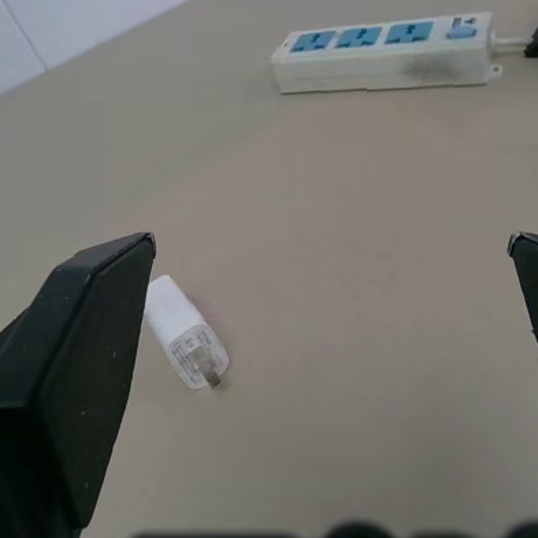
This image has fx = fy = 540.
The maximum extent of the power strip at (x=445, y=51) is roughly seventeen centimetres.
The power strip at (x=445, y=51) has a depth from the camera of thirty-nine centimetres.
